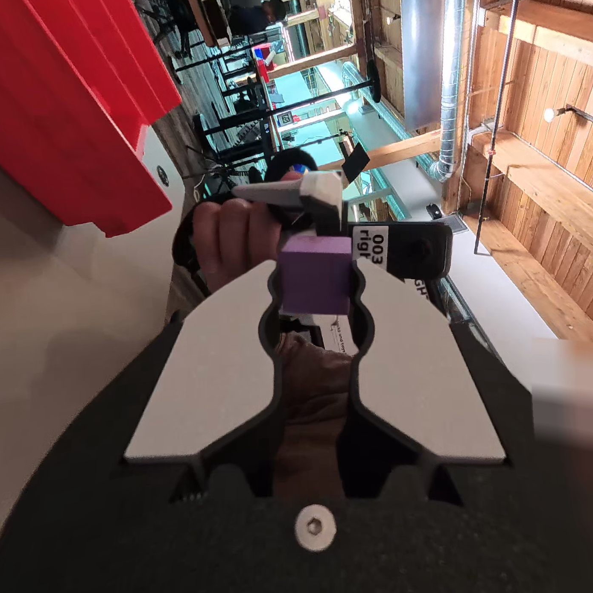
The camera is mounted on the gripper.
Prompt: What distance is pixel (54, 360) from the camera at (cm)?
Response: The depth is 27.7 cm.

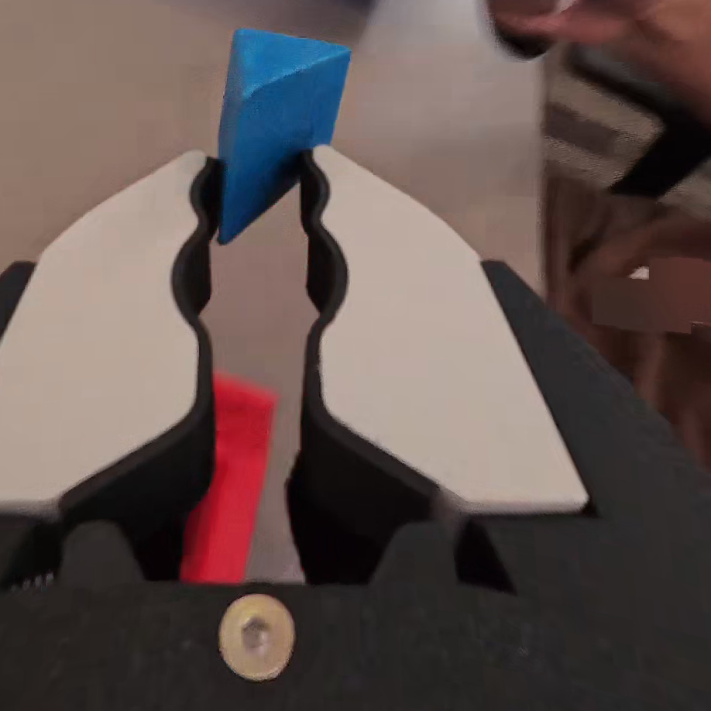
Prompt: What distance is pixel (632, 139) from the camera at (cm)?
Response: The depth is 172.1 cm.

